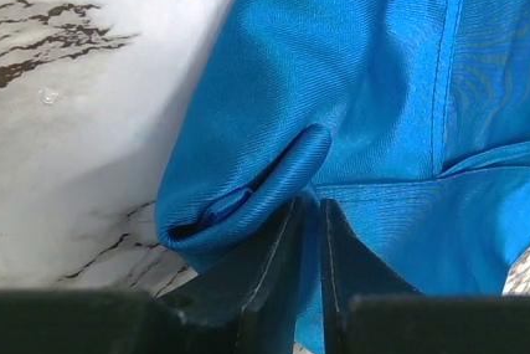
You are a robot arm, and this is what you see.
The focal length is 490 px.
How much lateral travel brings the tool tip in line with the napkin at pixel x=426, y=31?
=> right by 4cm
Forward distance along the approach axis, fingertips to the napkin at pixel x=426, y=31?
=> 6cm
